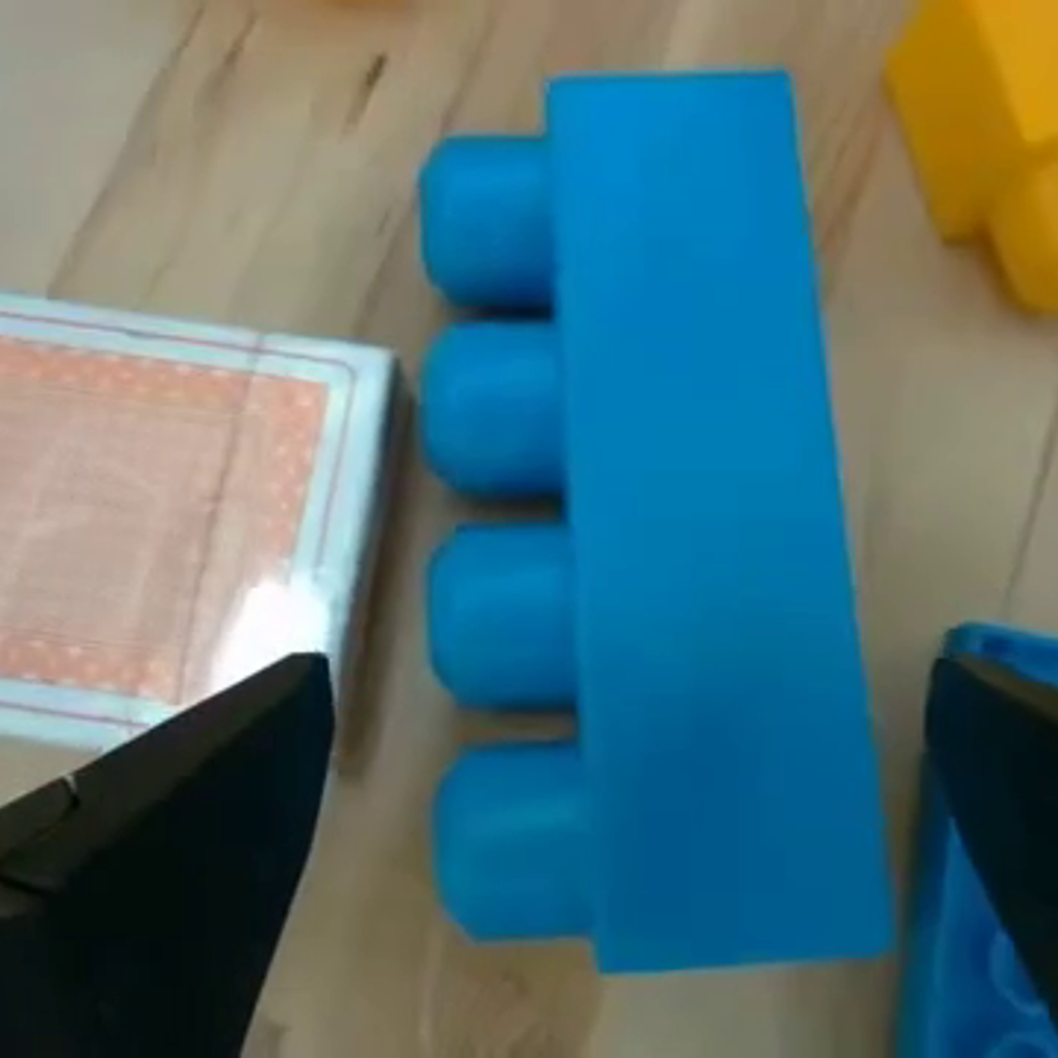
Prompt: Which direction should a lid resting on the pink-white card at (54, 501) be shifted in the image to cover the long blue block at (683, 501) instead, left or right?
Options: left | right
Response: right

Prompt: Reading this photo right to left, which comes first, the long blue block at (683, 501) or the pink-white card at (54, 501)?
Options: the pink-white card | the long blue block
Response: the long blue block

